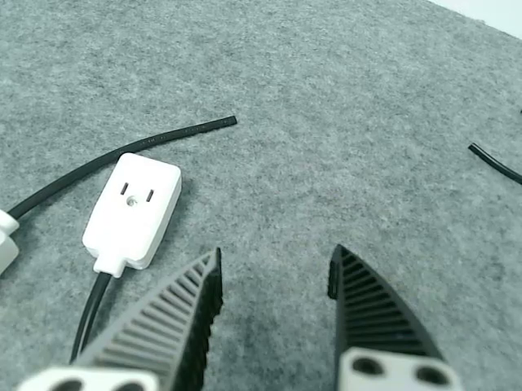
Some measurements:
Q: Determine whether the plug @ 133,209 is wider than 2 in. Answer yes or no.
A: no
Q: What's the real length of the plug @ 133,209, longest dimension? (in inches) Reply in plain English.
A: I make the plug @ 133,209 about 2.1 in.
